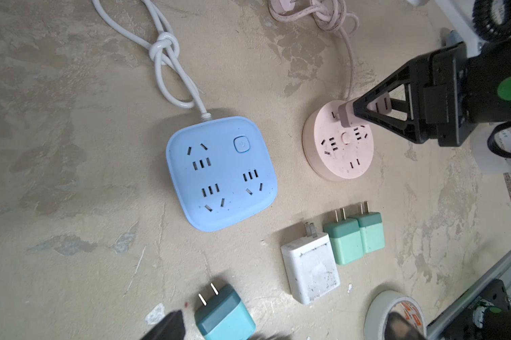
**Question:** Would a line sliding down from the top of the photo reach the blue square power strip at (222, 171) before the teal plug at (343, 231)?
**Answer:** yes

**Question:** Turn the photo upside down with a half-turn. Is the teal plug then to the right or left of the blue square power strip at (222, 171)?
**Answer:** left

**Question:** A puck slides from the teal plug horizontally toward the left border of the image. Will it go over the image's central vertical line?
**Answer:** yes

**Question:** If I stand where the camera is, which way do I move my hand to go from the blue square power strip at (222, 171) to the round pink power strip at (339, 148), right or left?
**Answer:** right

